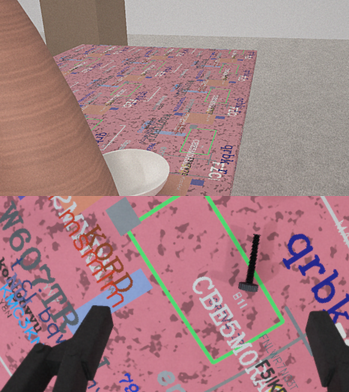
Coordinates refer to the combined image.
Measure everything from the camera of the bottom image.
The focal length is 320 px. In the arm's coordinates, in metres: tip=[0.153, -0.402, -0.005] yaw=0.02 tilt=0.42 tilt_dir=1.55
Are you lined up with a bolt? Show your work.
Bolt: pixel (251, 268)
Going straight down, the gripper lands at: (208, 294)
Error right in the image ≈ 0.025 m
Error up in the image ≈ 0.018 m
Image right, in the arm's axes = (cos(yaw), sin(yaw)) = (cos(0.02), sin(0.02)) = (1.000, 0.020)
Image up, in the arm's axes = (-sin(yaw), cos(yaw)) = (-0.020, 1.000)
Move = error right × image right + error up × image up = 0.025 × (1.000, 0.020) + 0.018 × (-0.020, 1.000) = (0.025, 0.018) m
Goal = tip + move = (0.153, -0.402) + (0.025, 0.018) = (0.178, -0.384) m
Length of the move = √(0.025² + 0.018²) = 0.031 m
Lined up (within 0.02 m)? 0.031 ≥ 0.02, so no
